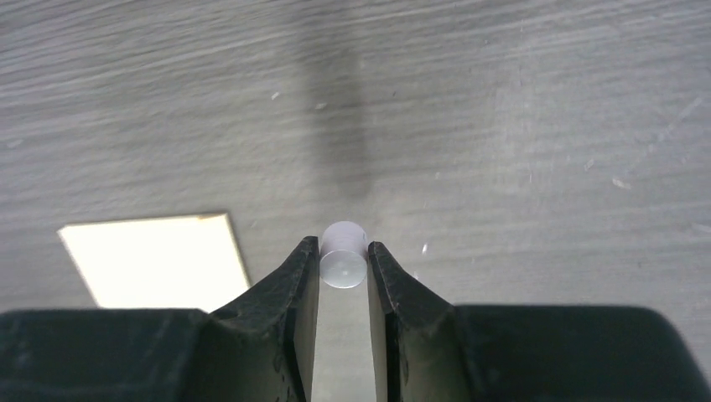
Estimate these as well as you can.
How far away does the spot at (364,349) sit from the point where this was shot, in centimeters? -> 22.8 centimeters
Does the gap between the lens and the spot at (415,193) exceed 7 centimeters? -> Yes
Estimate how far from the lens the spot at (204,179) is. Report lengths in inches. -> 7.5 inches
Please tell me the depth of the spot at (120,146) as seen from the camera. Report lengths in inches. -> 7.4 inches
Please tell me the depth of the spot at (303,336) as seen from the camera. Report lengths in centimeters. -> 9.3 centimeters
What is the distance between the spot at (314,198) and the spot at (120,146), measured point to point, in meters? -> 0.106 meters
